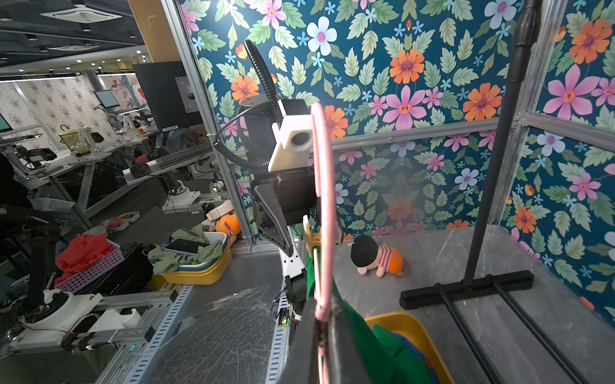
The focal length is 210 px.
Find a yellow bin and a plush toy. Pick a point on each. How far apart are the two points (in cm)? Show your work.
Yellow bin: pixel (201, 277), depth ≈ 77.2 cm
Plush toy: pixel (370, 256), depth ≈ 73.4 cm
Offset in the image plane ≈ 60.2 cm
Depth offset = 77.2 − 73.4 = 3.8 cm
Straight-line distance = √(offset in the image plane² + depth offset²) = √(60.2² + 3.8²) = 60.3 cm
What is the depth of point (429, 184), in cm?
85.3
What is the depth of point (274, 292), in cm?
74.3
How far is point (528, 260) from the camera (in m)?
0.718
